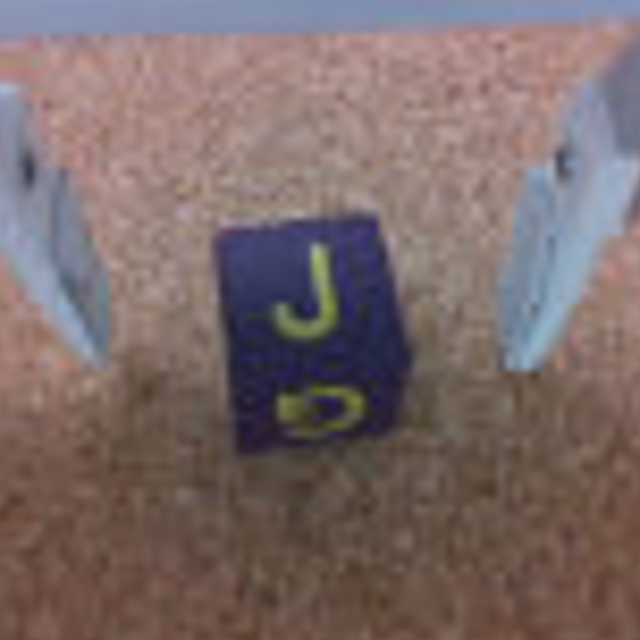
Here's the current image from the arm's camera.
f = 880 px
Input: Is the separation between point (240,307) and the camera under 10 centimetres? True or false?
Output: False
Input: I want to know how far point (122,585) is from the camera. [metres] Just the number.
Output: 0.177
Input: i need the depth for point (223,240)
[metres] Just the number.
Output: 0.179
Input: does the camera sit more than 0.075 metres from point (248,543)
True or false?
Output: True
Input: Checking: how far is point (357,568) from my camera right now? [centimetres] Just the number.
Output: 17.9
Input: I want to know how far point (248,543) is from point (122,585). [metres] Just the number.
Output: 0.026
